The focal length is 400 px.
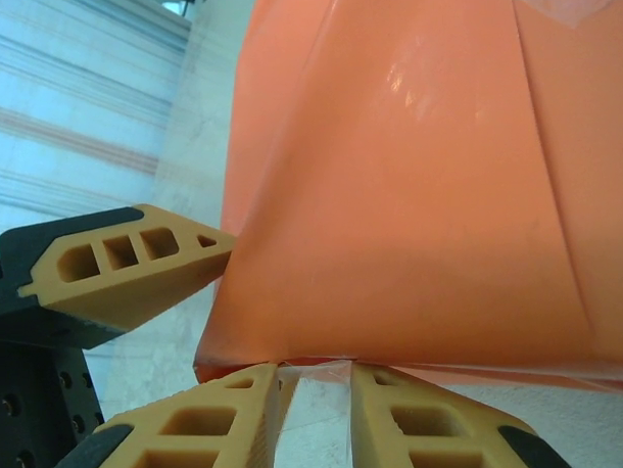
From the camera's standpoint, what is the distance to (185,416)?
7.2 cm

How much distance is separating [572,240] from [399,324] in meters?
0.032

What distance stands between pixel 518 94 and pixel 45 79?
28.86 inches

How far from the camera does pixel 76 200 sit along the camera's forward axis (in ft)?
2.088

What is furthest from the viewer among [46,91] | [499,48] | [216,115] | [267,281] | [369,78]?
[46,91]

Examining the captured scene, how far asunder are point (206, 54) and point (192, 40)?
0.131 metres

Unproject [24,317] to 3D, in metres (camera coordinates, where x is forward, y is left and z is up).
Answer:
(0.109, 0.078, -0.023)

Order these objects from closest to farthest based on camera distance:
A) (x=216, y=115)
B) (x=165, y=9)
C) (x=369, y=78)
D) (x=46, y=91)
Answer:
1. (x=369, y=78)
2. (x=216, y=115)
3. (x=46, y=91)
4. (x=165, y=9)

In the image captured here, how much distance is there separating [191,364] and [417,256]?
0.329 m

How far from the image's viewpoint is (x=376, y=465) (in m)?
0.059

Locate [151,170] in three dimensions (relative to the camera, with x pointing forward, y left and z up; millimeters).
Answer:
(697, 277, 111)

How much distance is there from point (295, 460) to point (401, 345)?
165mm

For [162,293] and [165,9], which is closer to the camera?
[162,293]

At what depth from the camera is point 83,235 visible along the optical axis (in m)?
0.120

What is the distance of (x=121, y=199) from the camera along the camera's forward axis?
67.2 cm

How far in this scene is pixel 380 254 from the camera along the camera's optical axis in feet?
0.256

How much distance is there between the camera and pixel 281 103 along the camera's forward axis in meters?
0.143

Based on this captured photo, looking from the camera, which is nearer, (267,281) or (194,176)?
(267,281)

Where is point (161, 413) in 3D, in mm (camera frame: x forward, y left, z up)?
(69, 26, -31)

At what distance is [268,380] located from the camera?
3.19 inches

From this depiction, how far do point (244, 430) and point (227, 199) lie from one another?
114 mm

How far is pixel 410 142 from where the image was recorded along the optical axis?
7.5 centimetres

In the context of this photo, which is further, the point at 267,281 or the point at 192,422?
the point at 267,281
